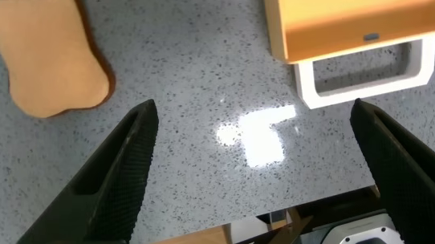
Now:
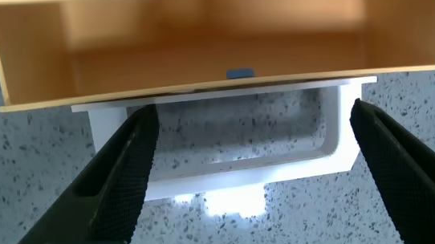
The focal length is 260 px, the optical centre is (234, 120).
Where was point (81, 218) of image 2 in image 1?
on the gripper
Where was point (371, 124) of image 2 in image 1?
on the gripper
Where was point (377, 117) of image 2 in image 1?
on the gripper
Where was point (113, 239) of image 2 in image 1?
on the gripper
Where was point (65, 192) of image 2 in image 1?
on the gripper
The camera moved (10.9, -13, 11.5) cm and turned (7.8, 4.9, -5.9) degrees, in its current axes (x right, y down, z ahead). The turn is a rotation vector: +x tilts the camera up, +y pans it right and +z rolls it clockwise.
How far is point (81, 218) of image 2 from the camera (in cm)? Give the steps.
In image 1: it moves with the camera, so can't triangulate
Depth by eye ≈ 6.5 cm
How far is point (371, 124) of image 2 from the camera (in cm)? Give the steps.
In image 1: it moves with the camera, so can't triangulate
Depth by eye ≈ 10.1 cm
